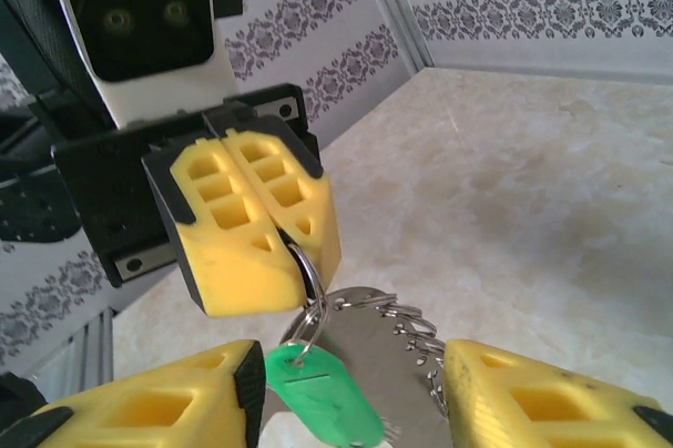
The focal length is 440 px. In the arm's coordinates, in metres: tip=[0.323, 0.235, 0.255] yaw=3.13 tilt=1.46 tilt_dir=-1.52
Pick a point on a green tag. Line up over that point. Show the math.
Green tag: pixel (317, 388)
Spot straight below the gripper: below the image
Error right in the image ≈ -0.019 m
Error up in the image ≈ 0.008 m
Image right, in the arm's axes = (cos(yaw), sin(yaw)) = (cos(3.13), sin(3.13)) = (-1.000, 0.012)
Image up, in the arm's axes = (-sin(yaw), cos(yaw)) = (-0.012, -1.000)
Move = error right × image right + error up × image up = -0.019 × (-1.000, 0.012) + 0.008 × (-0.012, -1.000) = (0.019, -0.008) m
Goal = tip + move = (0.323, 0.235) + (0.019, -0.008) = (0.342, 0.227) m
Distance to move = √(0.019² + (-0.008)²) = 0.021 m
Lined up already (within 0.02 m)? 0.021 ≥ 0.02, so no
